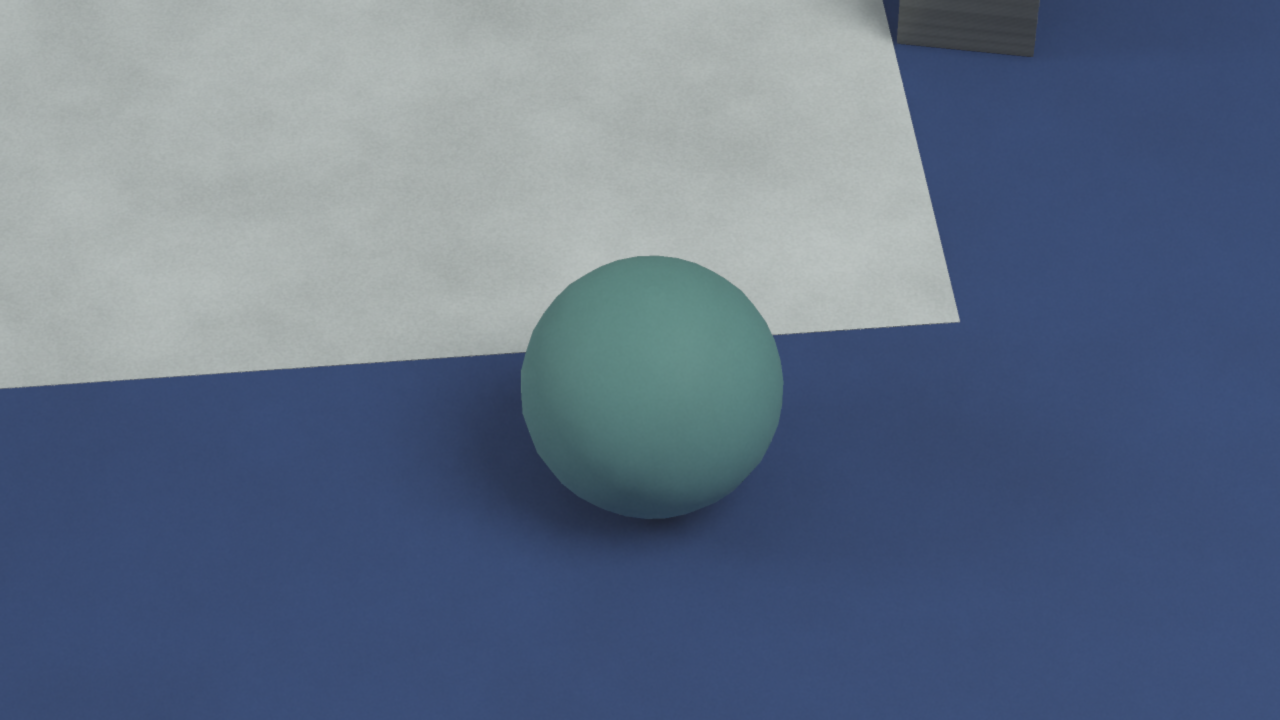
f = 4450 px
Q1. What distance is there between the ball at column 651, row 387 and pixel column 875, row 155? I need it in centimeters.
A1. It's about 15 cm.

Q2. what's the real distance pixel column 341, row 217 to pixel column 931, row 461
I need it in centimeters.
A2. Close to 16 cm.

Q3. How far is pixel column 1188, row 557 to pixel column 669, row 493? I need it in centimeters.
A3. It comes to 12 cm.

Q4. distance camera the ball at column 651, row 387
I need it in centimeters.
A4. Roughly 94 cm.

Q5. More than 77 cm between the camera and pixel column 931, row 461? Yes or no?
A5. yes

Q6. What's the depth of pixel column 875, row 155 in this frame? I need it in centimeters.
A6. About 106 cm from the camera.

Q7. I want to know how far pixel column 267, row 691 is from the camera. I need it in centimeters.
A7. That's 94 cm.

